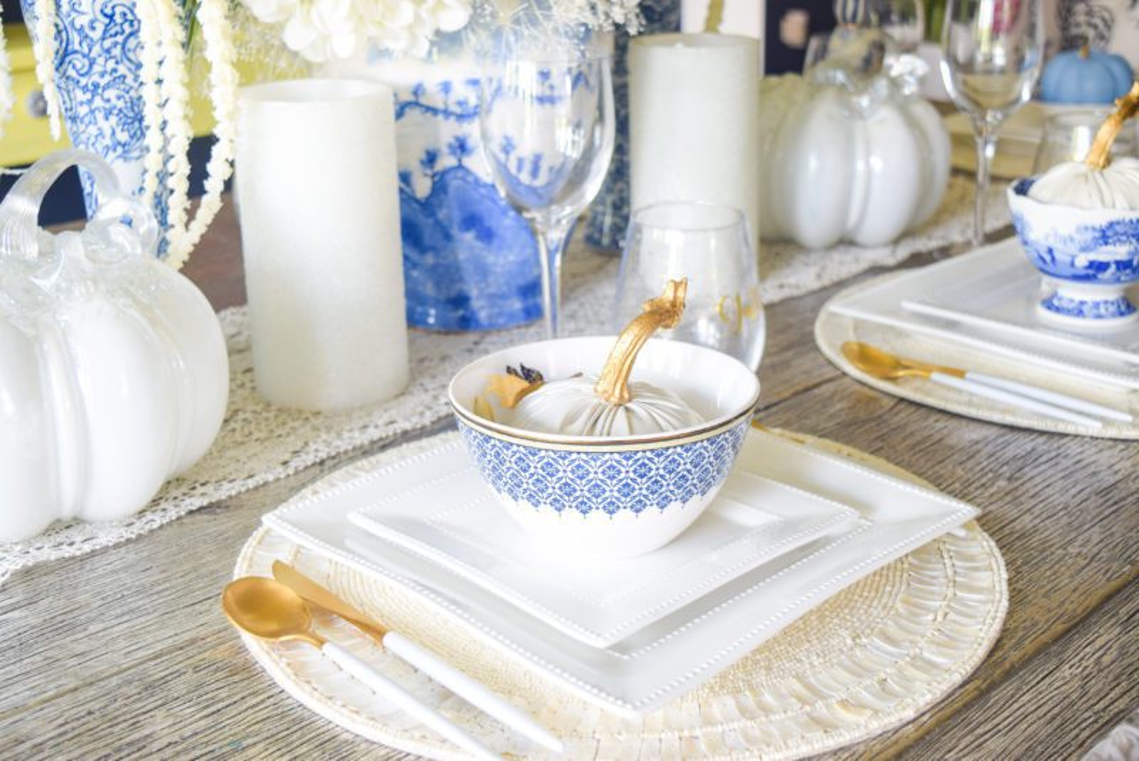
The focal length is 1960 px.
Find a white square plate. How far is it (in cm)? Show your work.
Position in the image: (679, 630)
Opposite edges: (275, 527), (975, 516)
Apparent size = sqrt((975 - 275)^2 + (527 - 516)^2) = 700 px
Actual size ≈ 33.8 cm
Depth = focal length * actual size / apparent size = 1960 * 33.8 / 700 = 94.6 cm
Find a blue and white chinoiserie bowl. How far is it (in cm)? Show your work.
Position in the image: (611, 468)
Opposite edges: (477, 462), (745, 433)
Apparent size = sqrt((745 - 477)^2 + (462 - 433)^2) = 270 px
Actual size ≈ 12.9 cm
Depth = focal length * actual size / apparent size = 1960 * 12.9 / 270 = 93.6 cm
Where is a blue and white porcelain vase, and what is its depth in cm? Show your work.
Position in the image: (453, 200)
Opposite edges: (416, 60), (487, 328)
Apparent size = sqrt((487 - 416)^2 + (328 - 60)^2) = 277 px
Actual size ≈ 19.7 cm
Depth = focal length * actual size / apparent size = 1960 * 19.7 / 277 = 139.4 cm
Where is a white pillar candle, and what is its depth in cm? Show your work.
Position in the image: (322, 242)
Opposite edges: (311, 80), (333, 408)
Apparent size = sqrt((333 - 311)^2 + (408 - 80)^2) = 329 px
Actual size ≈ 20.8 cm
Depth = focal length * actual size / apparent size = 1960 * 20.8 / 329 = 123.9 cm
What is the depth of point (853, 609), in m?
0.966
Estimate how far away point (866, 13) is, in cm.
163.2
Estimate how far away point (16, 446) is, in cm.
104.4
